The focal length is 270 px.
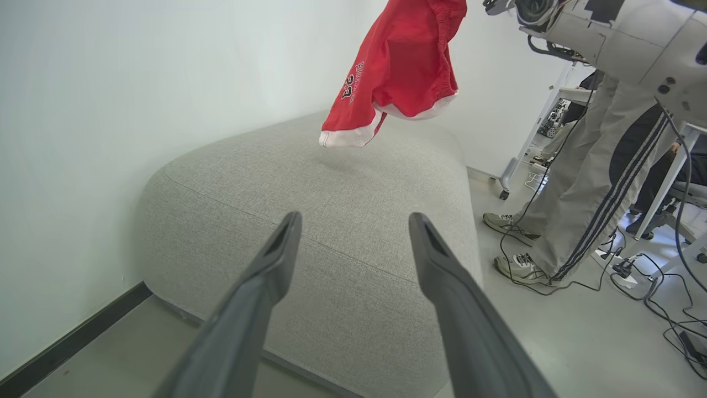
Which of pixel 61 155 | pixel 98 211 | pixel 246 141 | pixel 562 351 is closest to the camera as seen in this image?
pixel 61 155

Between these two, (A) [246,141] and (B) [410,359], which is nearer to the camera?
(B) [410,359]

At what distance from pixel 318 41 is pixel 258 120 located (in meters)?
0.309

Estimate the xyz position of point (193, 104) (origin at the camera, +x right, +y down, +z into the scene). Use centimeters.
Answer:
(-29.3, -19.7, 47.7)

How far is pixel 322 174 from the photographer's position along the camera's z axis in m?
0.449

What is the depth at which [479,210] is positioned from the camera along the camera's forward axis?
141.9cm

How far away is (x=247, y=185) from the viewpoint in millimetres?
393

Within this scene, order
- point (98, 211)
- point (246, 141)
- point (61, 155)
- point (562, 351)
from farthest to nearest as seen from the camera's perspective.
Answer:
point (562, 351) → point (246, 141) → point (98, 211) → point (61, 155)

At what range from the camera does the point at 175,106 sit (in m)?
0.445

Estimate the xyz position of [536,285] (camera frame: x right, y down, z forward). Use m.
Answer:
(0.688, 0.278, 0.995)

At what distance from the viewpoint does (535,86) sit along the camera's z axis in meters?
1.510

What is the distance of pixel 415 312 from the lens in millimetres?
346

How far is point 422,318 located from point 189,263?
0.342 m

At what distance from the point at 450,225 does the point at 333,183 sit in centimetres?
20.6

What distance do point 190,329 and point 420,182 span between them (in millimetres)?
542

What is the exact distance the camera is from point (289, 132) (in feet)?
1.921

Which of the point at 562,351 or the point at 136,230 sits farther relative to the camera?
the point at 562,351

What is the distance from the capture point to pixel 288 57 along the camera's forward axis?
0.676m

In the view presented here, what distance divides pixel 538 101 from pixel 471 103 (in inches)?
14.67

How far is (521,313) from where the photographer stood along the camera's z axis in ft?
2.785

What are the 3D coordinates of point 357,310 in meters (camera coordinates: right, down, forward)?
(0.004, 0.131, 0.355)

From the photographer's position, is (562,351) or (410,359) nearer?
(410,359)

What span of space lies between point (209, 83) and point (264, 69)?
6.51 inches
